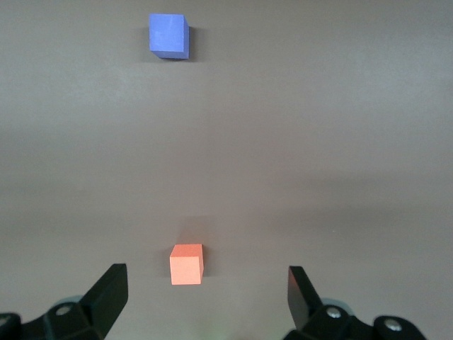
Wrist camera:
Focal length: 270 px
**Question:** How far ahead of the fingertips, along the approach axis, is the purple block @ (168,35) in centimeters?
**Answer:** 34.0 centimetres along the approach axis.

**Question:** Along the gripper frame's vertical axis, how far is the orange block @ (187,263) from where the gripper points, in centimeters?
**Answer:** Shift 17.6 centimetres down.

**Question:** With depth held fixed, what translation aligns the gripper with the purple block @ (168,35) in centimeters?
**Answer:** It needs 8.9 centimetres left and 25.6 centimetres up.

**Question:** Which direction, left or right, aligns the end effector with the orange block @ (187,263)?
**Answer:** The orange block @ (187,263)? left.

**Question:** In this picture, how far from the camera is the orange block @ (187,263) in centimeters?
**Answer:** I'd estimate 56.2 centimetres.

